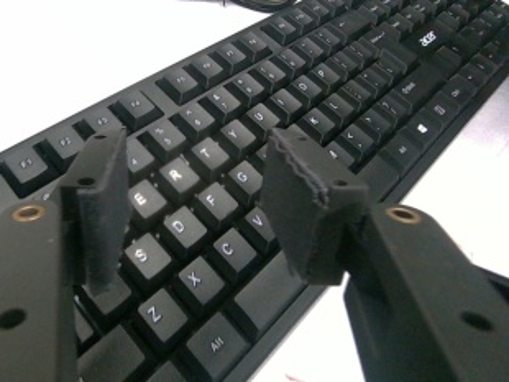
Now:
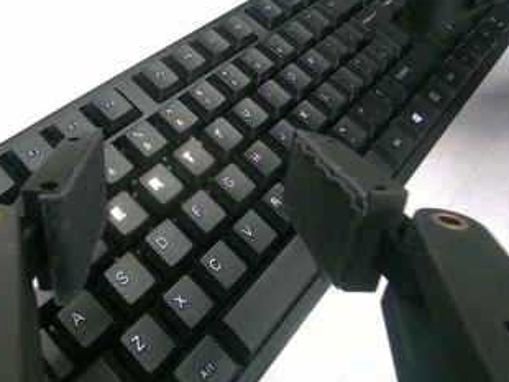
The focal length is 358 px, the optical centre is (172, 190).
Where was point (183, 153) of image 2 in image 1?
[200, 149]
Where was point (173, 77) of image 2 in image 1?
[193, 83]
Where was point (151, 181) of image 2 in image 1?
[171, 172]
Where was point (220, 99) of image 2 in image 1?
[236, 103]
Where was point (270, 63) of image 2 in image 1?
[282, 74]
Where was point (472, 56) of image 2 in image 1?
[477, 75]
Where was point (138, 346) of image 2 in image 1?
[154, 317]
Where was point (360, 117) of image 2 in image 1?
[367, 125]
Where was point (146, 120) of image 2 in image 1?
[168, 119]
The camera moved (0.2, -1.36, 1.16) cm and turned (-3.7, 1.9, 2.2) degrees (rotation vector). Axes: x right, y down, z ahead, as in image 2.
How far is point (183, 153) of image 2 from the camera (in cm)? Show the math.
In image 1: (200, 149)
Lens distortion: small
Without the rotation = (200, 149) rotated by (3.7, -1.9, -2.2) degrees = (186, 125)
Shift in y = 125 - 153 = -28 px
Pixels from centre = 125 - 190 = -65 px
Depth = (focal length * move down - pixels from centre * move ahead) / shift = (358 * (-1.36) - (-65) * 1.16) / (-28) = (-486.88 - (-75.4)) / (-28) = -411.48 / (-28) = 14.7 cm
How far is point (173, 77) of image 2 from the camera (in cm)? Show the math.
In image 1: (193, 83)
Lens distortion: small
Without the rotation = (193, 83) rotated by (3.7, -1.9, -2.2) degrees = (177, 57)
Shift in y = 57 - 77 = -20 px
Pixels from centre = 57 - 190 = -133 px
Depth = (focal length * move down - pixels from centre * move ahead) / shift = (358 * (-1.36) - (-133) * 1.16) / (-20) = (-486.88 - (-154.28)) / (-20) = -332.6 / (-20) = 16.6 cm
